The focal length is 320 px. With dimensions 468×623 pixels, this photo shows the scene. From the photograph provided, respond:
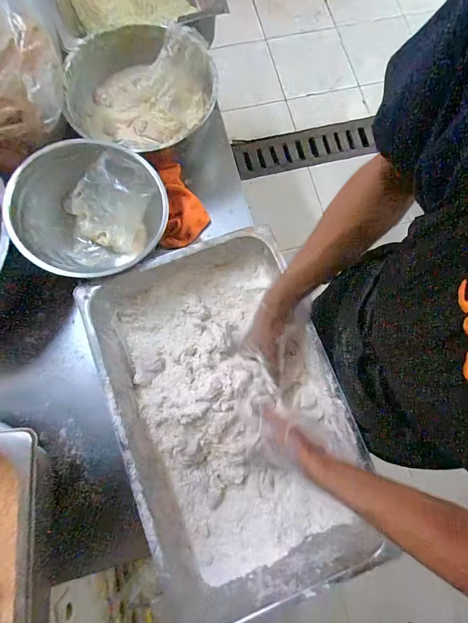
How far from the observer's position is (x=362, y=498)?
1.160 ft

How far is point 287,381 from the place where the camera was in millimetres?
529

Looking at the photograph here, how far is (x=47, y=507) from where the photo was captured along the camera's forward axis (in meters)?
0.46

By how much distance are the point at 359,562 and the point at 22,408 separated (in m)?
0.55

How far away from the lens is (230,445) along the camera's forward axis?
1.690 feet

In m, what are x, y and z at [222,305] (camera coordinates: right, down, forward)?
(-0.019, -0.011, 0.591)

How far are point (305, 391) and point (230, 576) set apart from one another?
298 mm

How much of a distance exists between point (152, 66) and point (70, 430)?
659mm

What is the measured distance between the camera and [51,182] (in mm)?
549

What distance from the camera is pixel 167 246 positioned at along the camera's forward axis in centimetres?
62.4

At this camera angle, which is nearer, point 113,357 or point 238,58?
point 113,357

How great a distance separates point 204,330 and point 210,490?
0.27 m

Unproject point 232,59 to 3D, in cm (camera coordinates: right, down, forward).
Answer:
(-0.5, -132.0, 173.0)

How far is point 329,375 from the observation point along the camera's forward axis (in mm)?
475

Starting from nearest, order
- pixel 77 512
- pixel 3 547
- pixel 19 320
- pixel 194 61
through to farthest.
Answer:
pixel 3 547 < pixel 77 512 < pixel 19 320 < pixel 194 61

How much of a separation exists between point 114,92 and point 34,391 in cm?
56.6

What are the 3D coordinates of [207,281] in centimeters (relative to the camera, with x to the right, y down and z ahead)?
(-4.6, -5.3, 58.1)

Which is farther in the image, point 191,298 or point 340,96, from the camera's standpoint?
point 340,96

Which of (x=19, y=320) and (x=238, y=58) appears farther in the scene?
(x=238, y=58)

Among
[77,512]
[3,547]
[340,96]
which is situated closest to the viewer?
[3,547]

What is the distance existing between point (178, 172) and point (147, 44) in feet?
0.75

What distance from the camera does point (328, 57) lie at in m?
1.66

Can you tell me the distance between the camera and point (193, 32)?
57.3 centimetres
